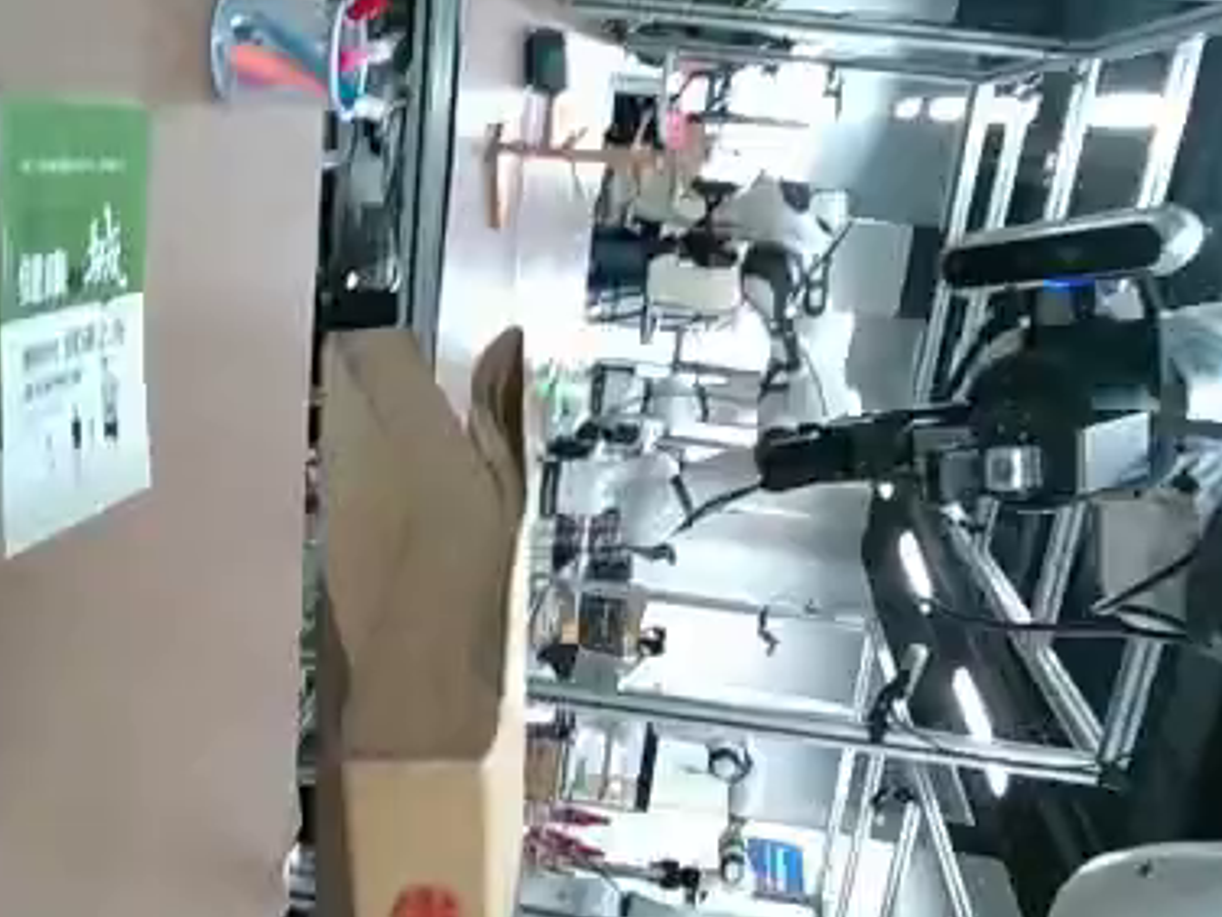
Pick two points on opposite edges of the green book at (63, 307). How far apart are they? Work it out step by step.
True size ≈ 23.5 cm
Edges: (63, 102), (63, 528)
Size in pixels = 528 − 102 = 426 px
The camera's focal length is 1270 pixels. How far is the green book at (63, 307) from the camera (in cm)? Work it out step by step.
Distance = focal length × true size / size in pixels = 1270 × 23.5 / 426 = 70.1 cm
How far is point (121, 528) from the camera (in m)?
0.918
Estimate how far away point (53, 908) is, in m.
0.895
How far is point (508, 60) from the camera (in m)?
2.220
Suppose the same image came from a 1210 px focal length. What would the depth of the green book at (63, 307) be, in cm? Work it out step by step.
Distance = focal length × true size / size in pixels = 1210 × 23.5 / 426 = 66.7 cm
